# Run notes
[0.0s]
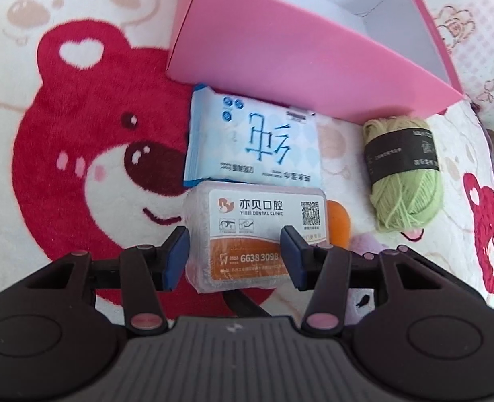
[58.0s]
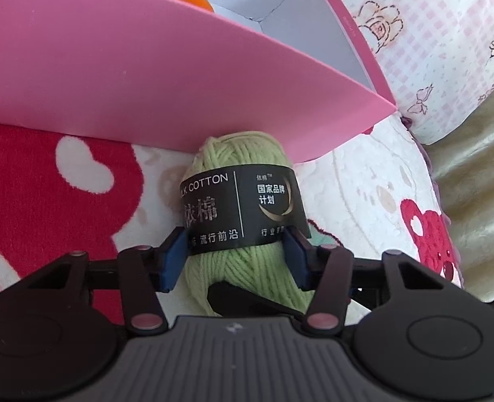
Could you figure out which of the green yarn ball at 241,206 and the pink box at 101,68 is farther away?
the green yarn ball

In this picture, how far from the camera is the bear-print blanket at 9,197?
4.9 inches

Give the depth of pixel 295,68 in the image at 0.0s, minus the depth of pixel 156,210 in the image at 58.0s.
1.2 inches

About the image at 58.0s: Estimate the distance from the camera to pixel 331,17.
9.6 inches

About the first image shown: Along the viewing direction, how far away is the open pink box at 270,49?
7.3 inches

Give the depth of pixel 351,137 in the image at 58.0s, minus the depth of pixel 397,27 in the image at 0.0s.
-3.6 inches

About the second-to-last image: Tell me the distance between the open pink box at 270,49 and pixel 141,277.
6.7 inches

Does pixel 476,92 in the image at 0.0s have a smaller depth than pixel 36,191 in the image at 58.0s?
no

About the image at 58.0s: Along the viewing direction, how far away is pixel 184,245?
5.5 inches

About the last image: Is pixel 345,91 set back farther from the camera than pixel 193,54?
yes

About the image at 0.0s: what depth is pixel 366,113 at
11.4 inches

